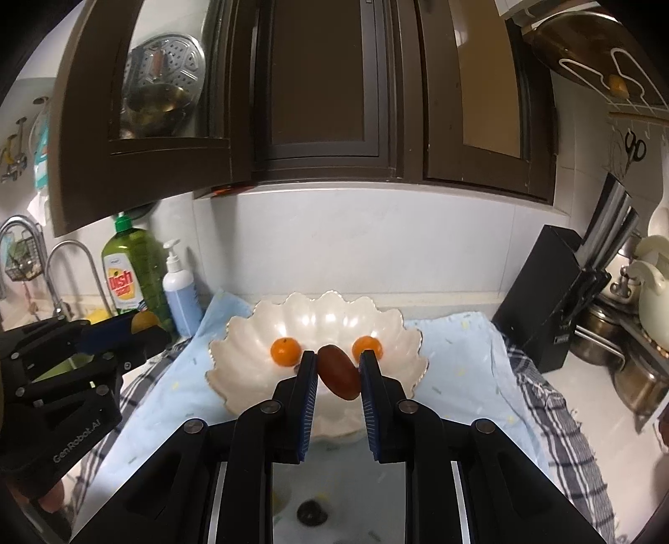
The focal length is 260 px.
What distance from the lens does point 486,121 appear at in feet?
1.244

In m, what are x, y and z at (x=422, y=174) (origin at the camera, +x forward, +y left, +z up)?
(0.436, -0.160, 0.214)

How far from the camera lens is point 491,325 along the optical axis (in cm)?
40.1

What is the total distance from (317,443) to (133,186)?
1.120 feet

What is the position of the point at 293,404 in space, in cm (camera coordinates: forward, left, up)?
(7.6, 1.4, -3.7)

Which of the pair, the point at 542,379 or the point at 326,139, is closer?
the point at 542,379

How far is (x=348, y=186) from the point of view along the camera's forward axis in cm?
39.1

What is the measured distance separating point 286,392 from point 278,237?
36.2 cm

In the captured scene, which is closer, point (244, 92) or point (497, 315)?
point (244, 92)

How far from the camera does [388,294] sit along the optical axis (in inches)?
18.35

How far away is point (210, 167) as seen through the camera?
299 millimetres

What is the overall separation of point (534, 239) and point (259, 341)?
56.2 centimetres

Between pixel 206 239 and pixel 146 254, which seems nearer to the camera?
pixel 146 254

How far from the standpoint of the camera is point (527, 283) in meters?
0.349

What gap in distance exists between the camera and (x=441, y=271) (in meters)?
0.447

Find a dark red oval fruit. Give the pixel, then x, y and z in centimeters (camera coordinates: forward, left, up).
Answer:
[340,371], at (11.4, -0.1, -3.8)

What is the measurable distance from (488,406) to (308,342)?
0.968 ft

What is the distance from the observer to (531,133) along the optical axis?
370 mm
